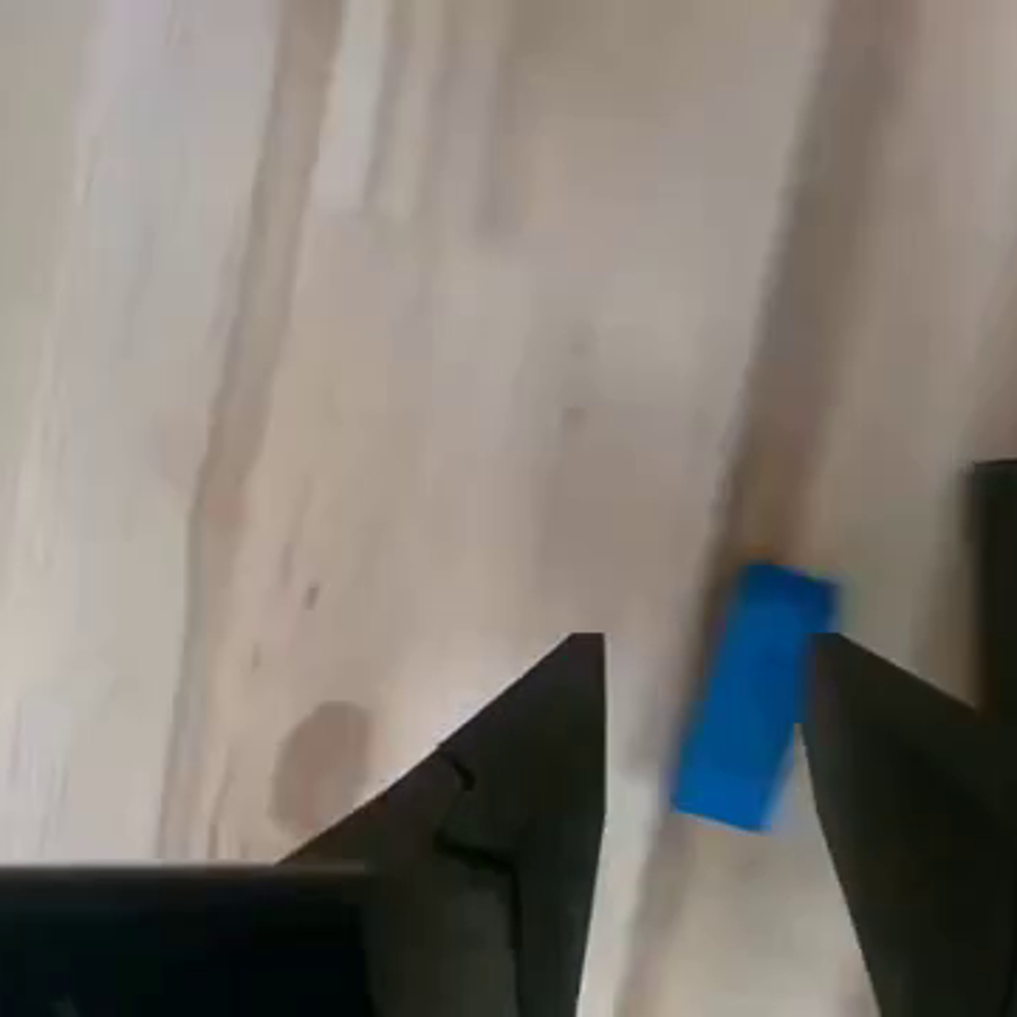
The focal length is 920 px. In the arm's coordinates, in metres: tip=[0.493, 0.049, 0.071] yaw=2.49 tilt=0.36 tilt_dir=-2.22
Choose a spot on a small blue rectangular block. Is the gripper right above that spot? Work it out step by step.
Small blue rectangular block: at (752, 696)
Spot straight below the gripper: (682, 609)
Gap right in the picture ≈ 0.014 m
Gap up in the picture ≈ -0.016 m
Picture right, in the arm's axes = (cos(yaw), sin(yaw)) = (cos(2.49), sin(2.49)) = (-0.795, 0.606)
Picture up, in the arm's axes = (-sin(yaw), cos(yaw)) = (-0.606, -0.795)
Move = gap right × picture right + gap up × picture up = 0.014 × (-0.795, 0.606) + (-0.016) × (-0.606, -0.795) = (-0.001, 0.021) m
New position = tip + move = (0.493, 0.049) + (-0.001, 0.021) = (0.492, 0.070) m
Distance to move = √((-0.001)² + 0.021²) = 0.021 m
Lined up (within 0.02 m)? 0.021 ≥ 0.02, so no
